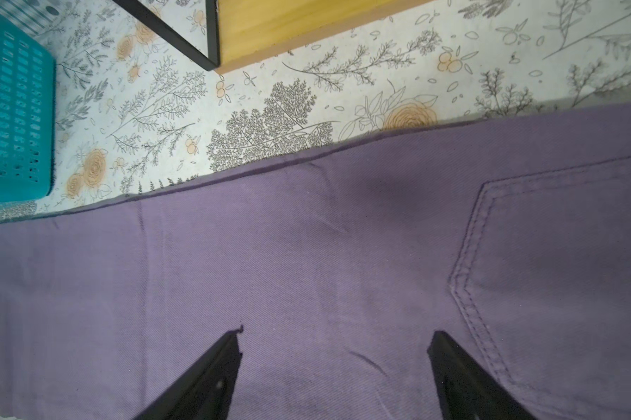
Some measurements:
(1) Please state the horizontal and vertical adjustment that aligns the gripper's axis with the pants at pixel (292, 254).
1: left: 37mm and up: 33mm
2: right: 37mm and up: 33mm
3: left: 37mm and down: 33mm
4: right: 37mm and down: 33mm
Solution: 3
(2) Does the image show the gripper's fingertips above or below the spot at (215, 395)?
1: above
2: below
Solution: 1
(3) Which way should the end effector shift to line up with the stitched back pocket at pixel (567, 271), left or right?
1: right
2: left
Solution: 1
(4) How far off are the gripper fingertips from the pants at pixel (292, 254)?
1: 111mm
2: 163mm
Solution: 1
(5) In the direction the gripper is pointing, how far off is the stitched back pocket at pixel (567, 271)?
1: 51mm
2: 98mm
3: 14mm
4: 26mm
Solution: 1
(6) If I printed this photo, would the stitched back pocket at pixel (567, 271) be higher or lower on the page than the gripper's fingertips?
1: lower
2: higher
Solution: 2
